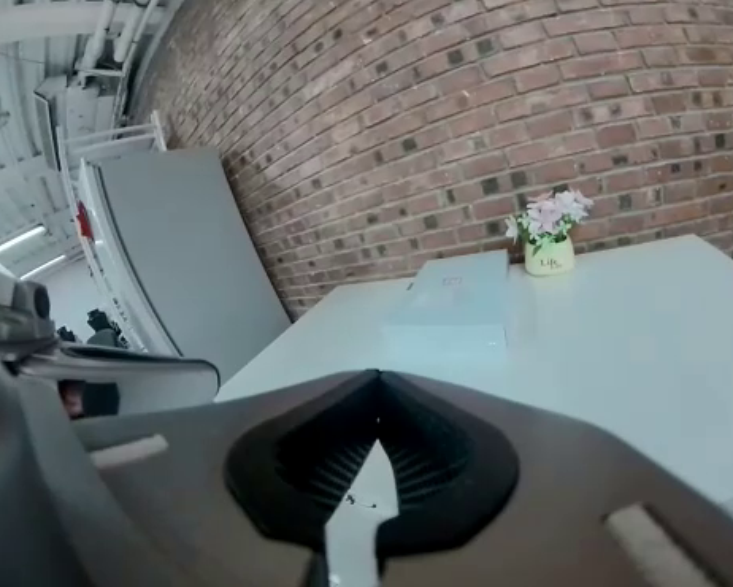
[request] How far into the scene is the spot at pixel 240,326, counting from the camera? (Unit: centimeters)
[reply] The distance between the camera and the spot at pixel 240,326 comes out to 94.2 cm.
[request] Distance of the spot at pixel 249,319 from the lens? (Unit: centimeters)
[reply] In this image, the depth of the spot at pixel 249,319 is roughly 98.0 cm.
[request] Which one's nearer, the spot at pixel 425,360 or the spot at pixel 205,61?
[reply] Between the spot at pixel 205,61 and the spot at pixel 425,360, the nearer to the camera turns out to be the spot at pixel 425,360.
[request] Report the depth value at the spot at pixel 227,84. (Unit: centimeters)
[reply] The distance from the camera to the spot at pixel 227,84 is 71.1 cm.
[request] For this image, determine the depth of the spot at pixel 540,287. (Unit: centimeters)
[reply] From the lens, the spot at pixel 540,287 is about 47.1 cm away.
